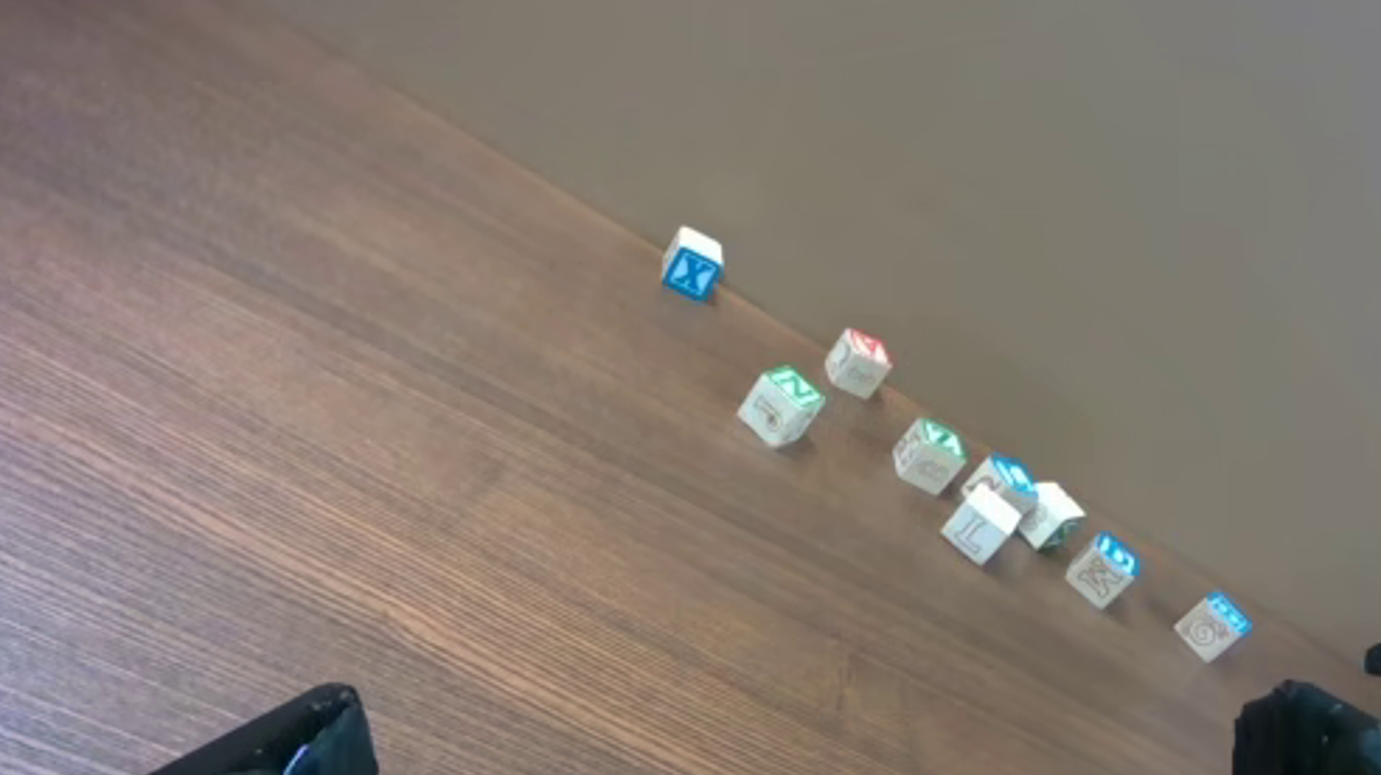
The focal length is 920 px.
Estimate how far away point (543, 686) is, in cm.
29.0
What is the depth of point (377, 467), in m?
0.323
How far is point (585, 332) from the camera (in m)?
0.472
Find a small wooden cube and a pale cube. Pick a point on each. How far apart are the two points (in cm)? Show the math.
Small wooden cube: at (983, 520), depth ≈ 50.7 cm
Pale cube: at (927, 450), depth ≈ 53.8 cm
Offset in the image plane ≈ 4.7 cm
Depth offset = 53.8 − 50.7 = 3.1 cm
Straight-line distance = √(offset in the image plane² + depth offset²) = √(4.7² + 3.1²) = 5.6 cm
